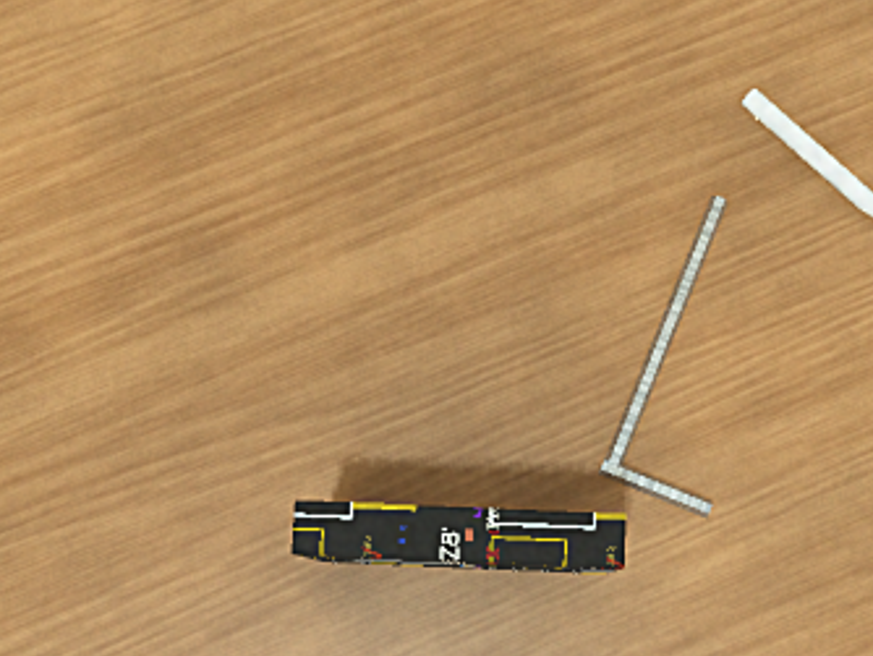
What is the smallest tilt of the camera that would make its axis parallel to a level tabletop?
77°
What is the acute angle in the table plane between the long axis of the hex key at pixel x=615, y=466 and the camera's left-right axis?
67°
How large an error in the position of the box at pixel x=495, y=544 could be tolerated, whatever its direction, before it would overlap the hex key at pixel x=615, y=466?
0.5 in
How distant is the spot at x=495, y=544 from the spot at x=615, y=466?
2.5 in
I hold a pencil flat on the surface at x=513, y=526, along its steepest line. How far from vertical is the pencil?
89°
